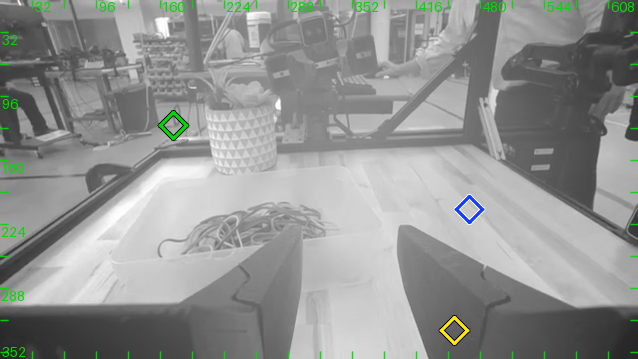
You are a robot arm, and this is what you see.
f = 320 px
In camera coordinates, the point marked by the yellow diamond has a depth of 0.07 m.
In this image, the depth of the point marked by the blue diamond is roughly 0.38 m.
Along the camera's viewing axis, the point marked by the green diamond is 3.26 m out.
